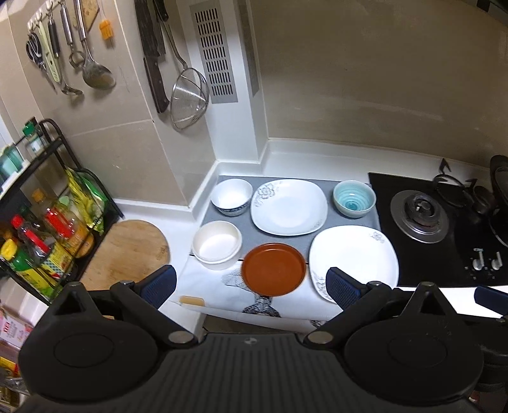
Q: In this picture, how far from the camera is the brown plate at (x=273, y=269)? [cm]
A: 55.3 cm
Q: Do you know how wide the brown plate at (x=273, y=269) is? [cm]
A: 15.4 cm
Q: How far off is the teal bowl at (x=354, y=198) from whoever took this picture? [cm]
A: 65.9 cm
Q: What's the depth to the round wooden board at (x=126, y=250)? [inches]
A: 25.2 in
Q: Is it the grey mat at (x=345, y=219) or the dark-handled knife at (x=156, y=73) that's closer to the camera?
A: the dark-handled knife
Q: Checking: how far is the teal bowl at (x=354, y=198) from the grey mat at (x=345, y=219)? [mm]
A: 79 mm
